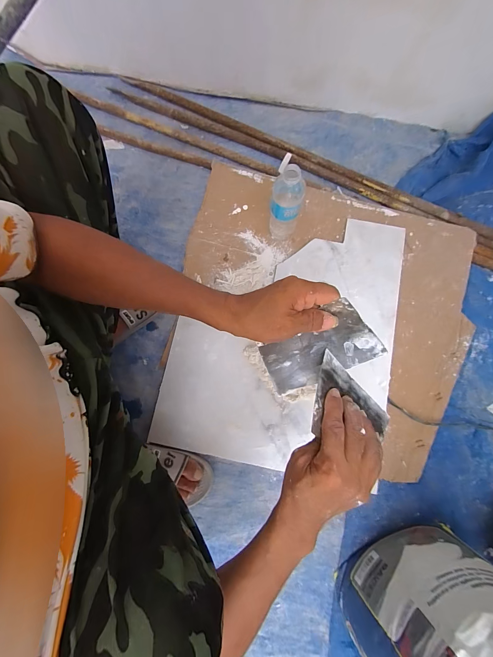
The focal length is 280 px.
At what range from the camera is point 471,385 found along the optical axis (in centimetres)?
63.4

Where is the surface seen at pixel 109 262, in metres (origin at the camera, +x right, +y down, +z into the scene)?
(-0.146, -0.070, 0.295)

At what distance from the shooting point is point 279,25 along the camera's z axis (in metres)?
0.673

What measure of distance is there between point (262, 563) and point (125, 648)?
0.551 ft

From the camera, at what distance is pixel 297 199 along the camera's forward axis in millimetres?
521

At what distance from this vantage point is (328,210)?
27.90 inches

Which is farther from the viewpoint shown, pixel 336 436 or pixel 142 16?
pixel 142 16

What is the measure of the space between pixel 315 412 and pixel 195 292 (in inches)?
7.24

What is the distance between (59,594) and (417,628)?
1.398ft

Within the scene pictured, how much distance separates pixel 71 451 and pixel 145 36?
1017 mm

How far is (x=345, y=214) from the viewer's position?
69.6 centimetres

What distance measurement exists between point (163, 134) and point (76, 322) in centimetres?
64.6

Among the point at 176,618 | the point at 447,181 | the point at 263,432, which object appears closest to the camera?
the point at 176,618

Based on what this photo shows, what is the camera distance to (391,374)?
0.628 m

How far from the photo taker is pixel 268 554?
296 millimetres

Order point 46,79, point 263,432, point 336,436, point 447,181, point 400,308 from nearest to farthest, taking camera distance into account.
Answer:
point 336,436, point 46,79, point 263,432, point 400,308, point 447,181

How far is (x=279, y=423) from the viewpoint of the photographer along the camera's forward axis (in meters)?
0.591

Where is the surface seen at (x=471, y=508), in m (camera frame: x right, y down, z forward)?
(0.465, 0.373, 0.575)

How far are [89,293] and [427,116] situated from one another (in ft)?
3.337

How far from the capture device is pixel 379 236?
2.212 feet

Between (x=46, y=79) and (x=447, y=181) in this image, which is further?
(x=447, y=181)

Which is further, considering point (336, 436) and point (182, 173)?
point (182, 173)

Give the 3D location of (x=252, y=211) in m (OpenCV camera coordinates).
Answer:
(0.014, -0.298, 0.705)
